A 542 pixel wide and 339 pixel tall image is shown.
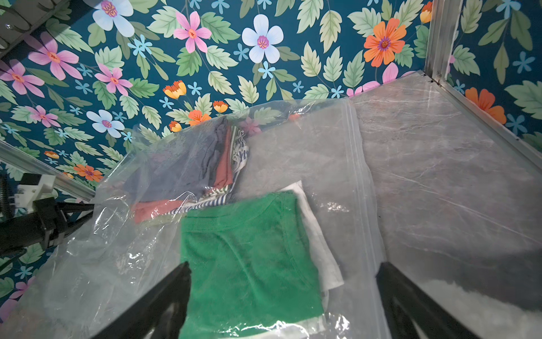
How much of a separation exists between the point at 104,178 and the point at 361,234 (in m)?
0.880

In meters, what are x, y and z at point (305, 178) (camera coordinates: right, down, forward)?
(0.056, 0.022, 0.363)

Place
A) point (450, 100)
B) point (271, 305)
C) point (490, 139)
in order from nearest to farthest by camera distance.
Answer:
point (271, 305), point (490, 139), point (450, 100)

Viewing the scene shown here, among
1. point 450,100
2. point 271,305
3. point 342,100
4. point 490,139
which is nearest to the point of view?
point 271,305

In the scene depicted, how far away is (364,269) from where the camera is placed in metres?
0.243

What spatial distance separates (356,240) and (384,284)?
0.195 meters

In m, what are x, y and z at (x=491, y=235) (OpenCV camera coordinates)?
(0.243, 0.073, 0.214)

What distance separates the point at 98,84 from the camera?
0.466 m

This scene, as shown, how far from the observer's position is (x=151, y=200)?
433 millimetres

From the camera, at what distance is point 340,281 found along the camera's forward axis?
9.60 inches

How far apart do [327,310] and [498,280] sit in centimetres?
17.6

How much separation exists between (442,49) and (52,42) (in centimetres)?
80.8

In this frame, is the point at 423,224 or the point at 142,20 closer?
the point at 423,224

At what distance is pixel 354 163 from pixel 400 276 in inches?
11.10

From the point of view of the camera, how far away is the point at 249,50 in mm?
400

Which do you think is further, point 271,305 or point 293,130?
point 293,130

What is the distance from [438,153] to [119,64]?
656mm

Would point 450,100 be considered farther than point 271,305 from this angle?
Yes

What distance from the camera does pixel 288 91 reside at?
45.8 centimetres

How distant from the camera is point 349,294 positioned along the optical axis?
0.232m

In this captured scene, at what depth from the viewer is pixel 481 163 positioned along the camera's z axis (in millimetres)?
262

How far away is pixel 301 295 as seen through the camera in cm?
22.4

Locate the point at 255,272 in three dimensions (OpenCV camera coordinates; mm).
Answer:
(-27, 133, 254)
